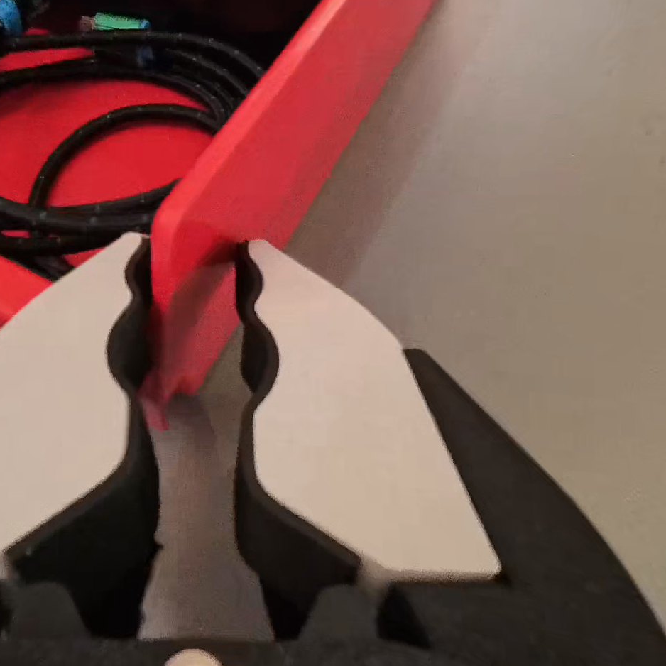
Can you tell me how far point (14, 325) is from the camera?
0.087 metres

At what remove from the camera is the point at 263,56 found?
227mm

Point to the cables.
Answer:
[49, 128]

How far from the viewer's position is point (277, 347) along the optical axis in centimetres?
9.4

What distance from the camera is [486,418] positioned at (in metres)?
0.090

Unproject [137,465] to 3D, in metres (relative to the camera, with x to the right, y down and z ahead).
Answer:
(-0.026, 0.017, 0.071)

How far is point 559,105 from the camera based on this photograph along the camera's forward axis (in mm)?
258

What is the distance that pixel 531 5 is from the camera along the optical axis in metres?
0.290

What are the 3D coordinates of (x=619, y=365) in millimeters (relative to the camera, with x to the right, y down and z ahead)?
(83, 9, 204)

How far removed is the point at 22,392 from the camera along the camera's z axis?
76mm

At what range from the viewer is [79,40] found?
0.697 feet
